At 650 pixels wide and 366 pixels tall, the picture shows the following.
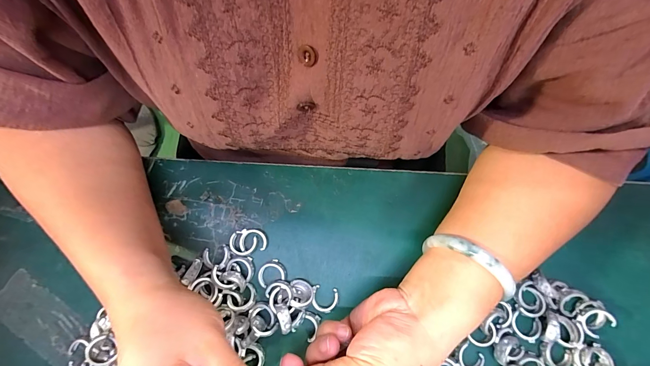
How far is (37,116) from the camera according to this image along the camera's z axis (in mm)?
226

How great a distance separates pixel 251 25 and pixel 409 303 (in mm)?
208

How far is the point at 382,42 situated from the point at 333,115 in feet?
0.206

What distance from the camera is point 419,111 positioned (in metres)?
0.208

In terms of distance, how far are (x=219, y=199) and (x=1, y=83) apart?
16.9cm

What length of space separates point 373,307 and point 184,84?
206 millimetres

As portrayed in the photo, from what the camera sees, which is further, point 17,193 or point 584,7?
point 17,193

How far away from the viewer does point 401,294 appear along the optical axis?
8.71 inches

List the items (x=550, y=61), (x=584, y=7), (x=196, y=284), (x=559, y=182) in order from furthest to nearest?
1. (x=196, y=284)
2. (x=559, y=182)
3. (x=550, y=61)
4. (x=584, y=7)

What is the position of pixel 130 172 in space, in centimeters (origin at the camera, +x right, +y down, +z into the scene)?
(-16.4, -0.9, 25.9)

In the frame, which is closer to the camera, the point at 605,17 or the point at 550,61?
the point at 605,17

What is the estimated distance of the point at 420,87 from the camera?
0.629 feet

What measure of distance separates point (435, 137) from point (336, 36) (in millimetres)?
111

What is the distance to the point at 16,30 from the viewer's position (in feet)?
0.591

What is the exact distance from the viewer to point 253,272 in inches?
11.10

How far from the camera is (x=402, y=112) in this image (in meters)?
0.207

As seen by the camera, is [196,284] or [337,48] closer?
[337,48]

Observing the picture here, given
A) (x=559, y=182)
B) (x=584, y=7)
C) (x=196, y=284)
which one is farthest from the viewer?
(x=196, y=284)

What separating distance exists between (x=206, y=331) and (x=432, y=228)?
7.98 inches

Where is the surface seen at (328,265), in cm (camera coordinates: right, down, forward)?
(0.3, 7.7, 28.6)

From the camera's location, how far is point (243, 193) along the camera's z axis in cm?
30.1

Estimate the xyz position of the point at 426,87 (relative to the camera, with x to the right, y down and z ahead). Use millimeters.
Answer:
(63, -60, 192)

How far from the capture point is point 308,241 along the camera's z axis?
0.290m
